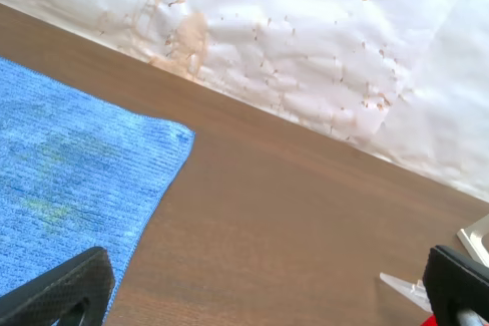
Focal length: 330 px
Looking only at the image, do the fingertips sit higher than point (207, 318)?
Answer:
Yes
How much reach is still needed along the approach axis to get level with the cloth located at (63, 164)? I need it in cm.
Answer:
18.8 cm
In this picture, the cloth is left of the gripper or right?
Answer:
Left
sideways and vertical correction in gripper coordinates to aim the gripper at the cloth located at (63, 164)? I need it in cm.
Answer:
Left: 20.3 cm and down: 8.0 cm
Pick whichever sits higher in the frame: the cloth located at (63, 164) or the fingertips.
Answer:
The cloth located at (63, 164)
